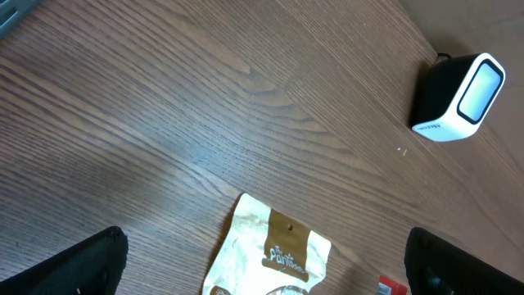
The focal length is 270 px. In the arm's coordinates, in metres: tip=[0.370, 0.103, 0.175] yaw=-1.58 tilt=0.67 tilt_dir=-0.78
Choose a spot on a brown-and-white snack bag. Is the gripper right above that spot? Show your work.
Brown-and-white snack bag: at (270, 262)
Where the gripper would land: (170, 182)
Gap right in the picture ≈ 0.107 m
Gap up in the picture ≈ -0.094 m
Picture right, in the arm's axes = (cos(yaw), sin(yaw)) = (cos(-1.58), sin(-1.58)) = (-0.009, -1.000)
Picture up, in the arm's axes = (-sin(yaw), cos(yaw)) = (1.000, -0.009)
Move = gap right · picture right + gap up · picture up = 0.107 · (-0.009, -1.000) + (-0.094) · (1.000, -0.009) = (-0.095, -0.106) m
Goal = tip + move = (0.370, 0.103) + (-0.095, -0.106) = (0.275, -0.003) m
Length of the move = √((-0.095)² + (-0.106)²) = 0.142 m
Lined up (within 0.02 m)? 0.142 ≥ 0.02, so no
